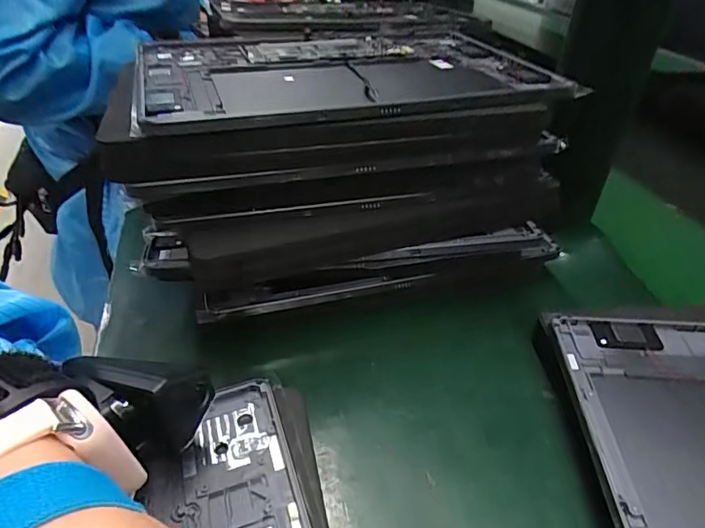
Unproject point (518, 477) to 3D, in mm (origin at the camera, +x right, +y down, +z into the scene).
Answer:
(85, 109, 251)

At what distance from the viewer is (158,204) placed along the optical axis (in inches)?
10.26

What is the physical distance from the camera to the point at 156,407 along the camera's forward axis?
0.203 metres

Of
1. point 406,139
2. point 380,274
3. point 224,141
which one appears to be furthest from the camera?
point 380,274

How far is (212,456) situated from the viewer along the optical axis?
0.232 m

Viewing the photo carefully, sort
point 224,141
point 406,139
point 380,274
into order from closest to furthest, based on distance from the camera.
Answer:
point 224,141
point 406,139
point 380,274

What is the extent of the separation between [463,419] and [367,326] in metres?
0.093

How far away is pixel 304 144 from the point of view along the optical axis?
0.862ft

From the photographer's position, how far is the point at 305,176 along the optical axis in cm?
27.5

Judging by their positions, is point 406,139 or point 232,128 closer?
point 232,128

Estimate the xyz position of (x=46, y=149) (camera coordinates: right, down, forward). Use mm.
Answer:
(-415, -156, 665)

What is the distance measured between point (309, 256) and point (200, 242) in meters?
0.065

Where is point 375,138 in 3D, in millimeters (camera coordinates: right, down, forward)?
(13, -69, 267)

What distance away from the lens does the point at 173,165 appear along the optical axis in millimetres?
244

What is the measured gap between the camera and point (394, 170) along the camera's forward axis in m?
0.284

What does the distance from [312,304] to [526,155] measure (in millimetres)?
163

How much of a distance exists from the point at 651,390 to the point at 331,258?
0.631 feet

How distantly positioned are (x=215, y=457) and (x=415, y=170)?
18.7 centimetres

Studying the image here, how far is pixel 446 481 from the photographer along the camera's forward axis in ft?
0.814

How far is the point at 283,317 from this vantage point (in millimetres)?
324

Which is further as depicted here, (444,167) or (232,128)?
(444,167)

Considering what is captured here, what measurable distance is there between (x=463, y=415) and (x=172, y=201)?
7.89 inches

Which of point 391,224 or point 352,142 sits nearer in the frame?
point 352,142
